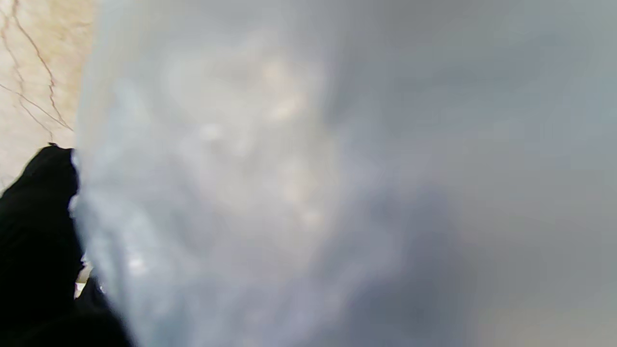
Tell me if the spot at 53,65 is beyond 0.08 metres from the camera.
Yep.
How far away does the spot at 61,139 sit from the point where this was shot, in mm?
About 175 millimetres from the camera.
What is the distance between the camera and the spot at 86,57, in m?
Close to 0.109 metres.
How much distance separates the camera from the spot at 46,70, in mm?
Close to 119 millimetres.
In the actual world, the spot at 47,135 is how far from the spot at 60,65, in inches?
The distance is about 3.3 inches.
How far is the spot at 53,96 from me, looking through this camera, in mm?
Its depth is about 136 millimetres.
